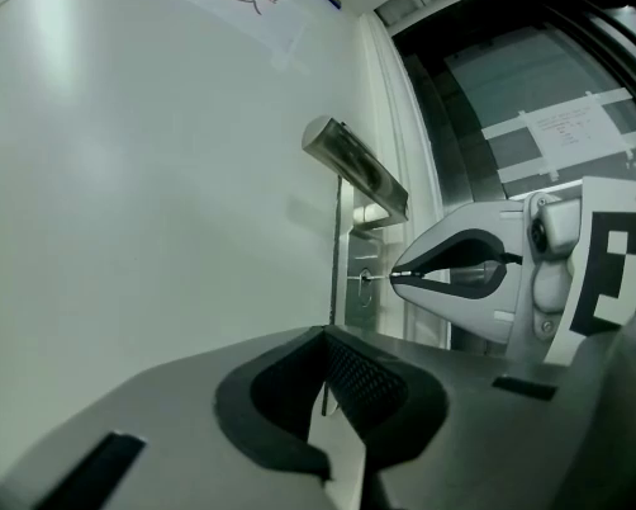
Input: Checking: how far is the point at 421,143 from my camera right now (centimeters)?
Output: 29.7 centimetres
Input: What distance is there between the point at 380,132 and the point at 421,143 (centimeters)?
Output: 9.7 centimetres
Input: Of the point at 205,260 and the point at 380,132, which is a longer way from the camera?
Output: the point at 380,132
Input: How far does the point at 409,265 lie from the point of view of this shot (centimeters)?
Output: 14.8 centimetres
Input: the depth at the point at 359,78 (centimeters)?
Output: 27.8 centimetres
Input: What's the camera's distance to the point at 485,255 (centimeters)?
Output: 11.4 centimetres
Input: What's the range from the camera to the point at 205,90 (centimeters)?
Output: 10.4 centimetres
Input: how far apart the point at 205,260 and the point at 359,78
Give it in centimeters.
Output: 41.5 centimetres
